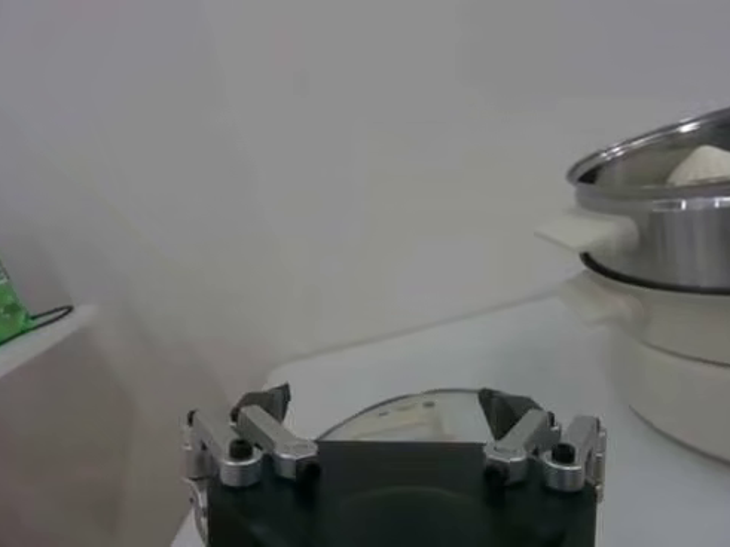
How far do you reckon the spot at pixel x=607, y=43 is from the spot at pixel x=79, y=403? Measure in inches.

The direct distance between the spot at pixel x=607, y=43 and the spot at pixel x=79, y=403 works out to 40 inches.

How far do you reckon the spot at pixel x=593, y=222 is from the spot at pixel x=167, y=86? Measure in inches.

The direct distance between the spot at pixel x=593, y=222 and the spot at pixel x=167, y=86 works out to 24 inches.

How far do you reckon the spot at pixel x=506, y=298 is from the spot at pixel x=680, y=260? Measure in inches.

The direct distance between the spot at pixel x=506, y=298 and the spot at pixel x=680, y=260 works out to 16 inches.

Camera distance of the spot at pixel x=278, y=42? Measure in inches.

The camera sees the spot at pixel x=278, y=42 at a depth of 26 inches.

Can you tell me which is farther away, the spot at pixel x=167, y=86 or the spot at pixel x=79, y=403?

When the spot at pixel x=167, y=86 and the spot at pixel x=79, y=403 are compared by camera distance, the farther is the spot at pixel x=79, y=403.

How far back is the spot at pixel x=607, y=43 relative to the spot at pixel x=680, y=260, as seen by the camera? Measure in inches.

Subtracting the depth of the spot at pixel x=680, y=260 from that of the spot at pixel x=607, y=43 gives 11 inches.

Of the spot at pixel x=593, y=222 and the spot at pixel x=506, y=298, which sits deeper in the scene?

Of the spot at pixel x=593, y=222 and the spot at pixel x=506, y=298, the more remote from the camera is the spot at pixel x=506, y=298.

